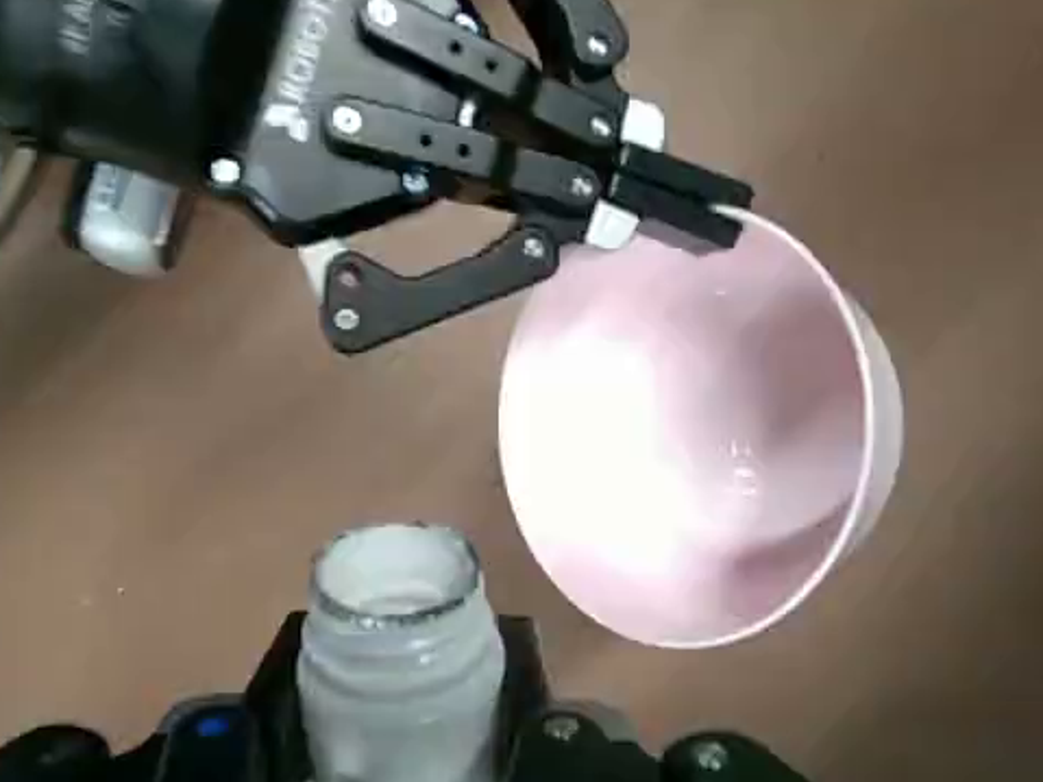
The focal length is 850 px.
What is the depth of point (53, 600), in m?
0.511
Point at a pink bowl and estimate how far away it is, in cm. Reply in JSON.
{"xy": [700, 408], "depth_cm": 28.6}
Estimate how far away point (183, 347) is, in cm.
56.5
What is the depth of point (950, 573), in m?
0.329
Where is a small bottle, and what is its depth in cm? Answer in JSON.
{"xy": [399, 674], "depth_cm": 12.1}
